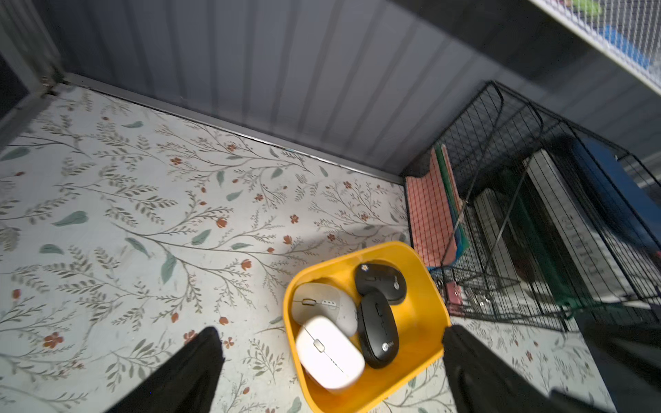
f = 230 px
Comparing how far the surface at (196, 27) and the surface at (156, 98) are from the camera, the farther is the surface at (156, 98).
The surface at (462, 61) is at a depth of 37 centimeters.
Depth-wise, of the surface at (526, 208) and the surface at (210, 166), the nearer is the surface at (210, 166).
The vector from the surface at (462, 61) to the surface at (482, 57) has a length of 3 centimeters.
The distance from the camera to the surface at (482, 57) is 37 centimeters.
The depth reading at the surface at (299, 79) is 41 centimeters.
